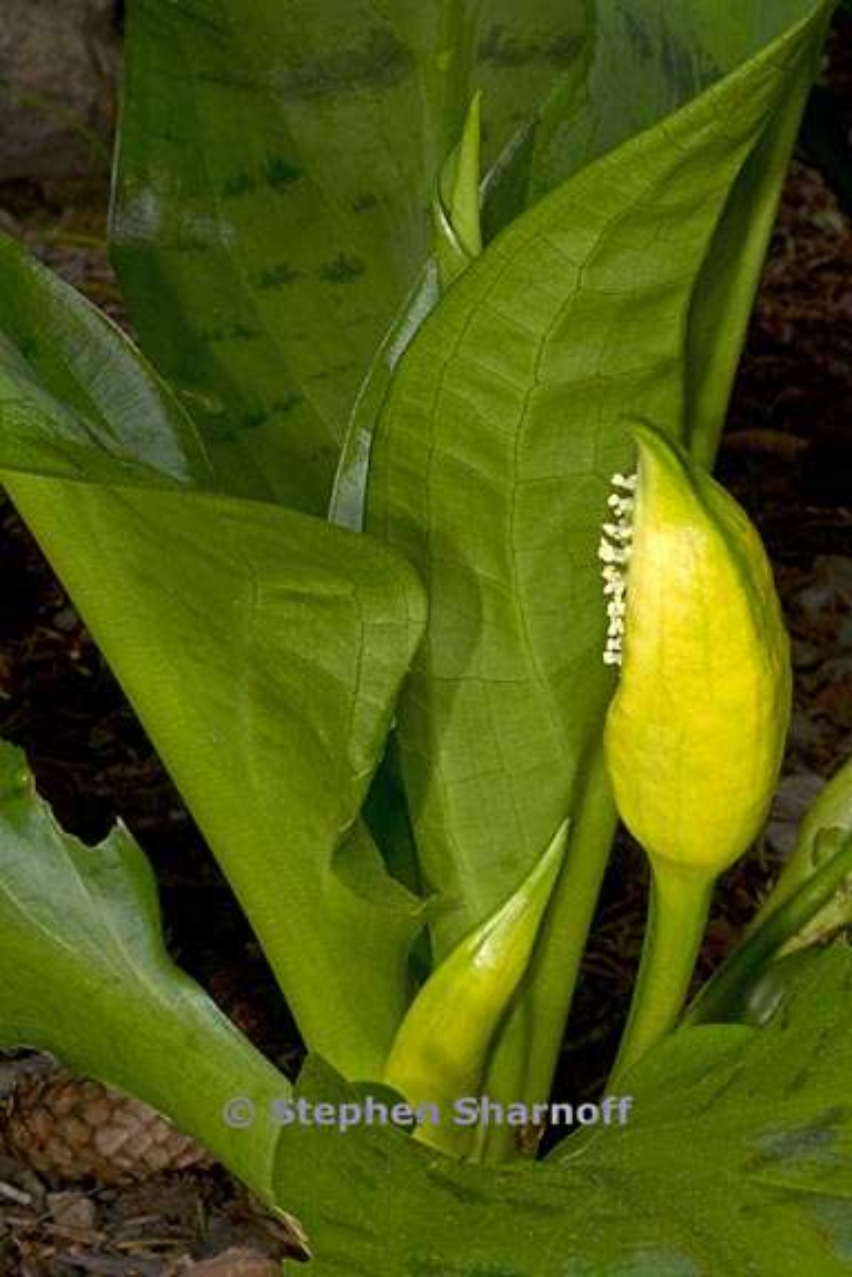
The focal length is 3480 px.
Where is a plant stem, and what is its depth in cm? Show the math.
Location: (553, 967)
Endpoints: (495, 1158), (597, 746)
Size in pixels = sqrt((597 - 495)^2 + (1158 - 746)^2) = 424 px
Actual size ≈ 11.0 cm
Distance from the camera = focal length * actual size / size in pixels = 3480 * 11.0 / 424 = 90.3 cm
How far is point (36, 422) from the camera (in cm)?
73.0
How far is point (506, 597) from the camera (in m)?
0.833
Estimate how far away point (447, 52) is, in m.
0.906
